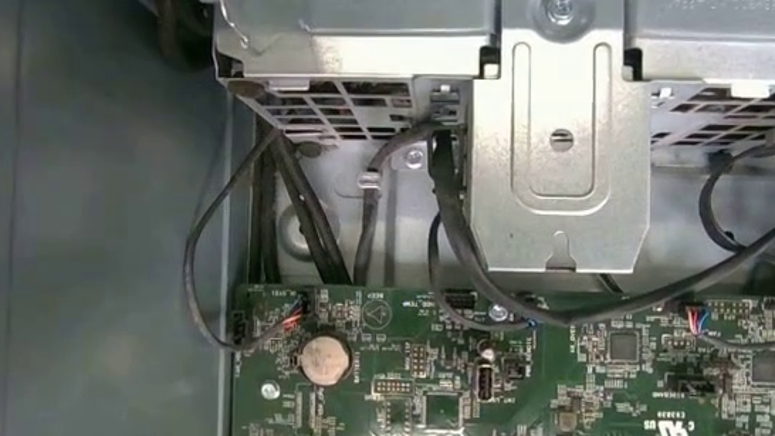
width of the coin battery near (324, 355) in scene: 2.2 centimetres.
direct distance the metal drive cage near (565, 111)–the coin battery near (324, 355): 13.6 centimetres.
